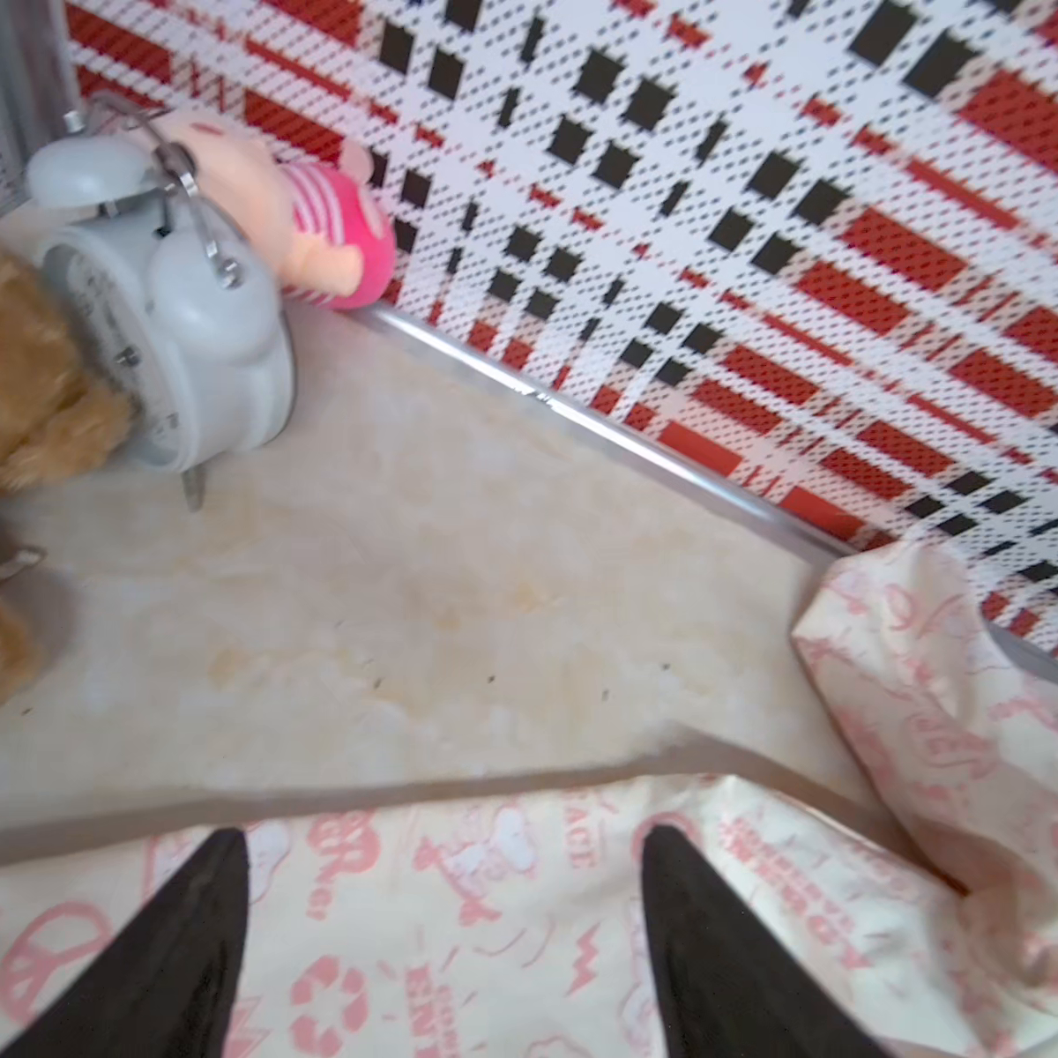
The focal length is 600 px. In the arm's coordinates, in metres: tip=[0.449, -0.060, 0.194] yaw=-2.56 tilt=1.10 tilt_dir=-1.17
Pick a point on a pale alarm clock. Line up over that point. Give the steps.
Pale alarm clock: at (173, 338)
Going straight down, the gripper lands at: (297, 917)
Error right in the image ≈ -0.081 m
Error up in the image ≈ 0.166 m
Image right, in the arm's axes = (cos(yaw), sin(yaw)) = (cos(-2.56), sin(-2.56)) = (-0.836, -0.549)
Image up, in the arm's axes = (-sin(yaw), cos(yaw)) = (0.549, -0.836)
Move = error right · image right + error up · image up = -0.081 · (-0.836, -0.549) + 0.166 · (0.549, -0.836) = (0.159, -0.094) m
Target = tip + move = (0.449, -0.060) + (0.159, -0.094) = (0.608, -0.154) m
Distance to move = √(0.159² + (-0.094)²) = 0.185 m
Lined up before moving (within 0.02 m)? 0.185 ≥ 0.02, so no
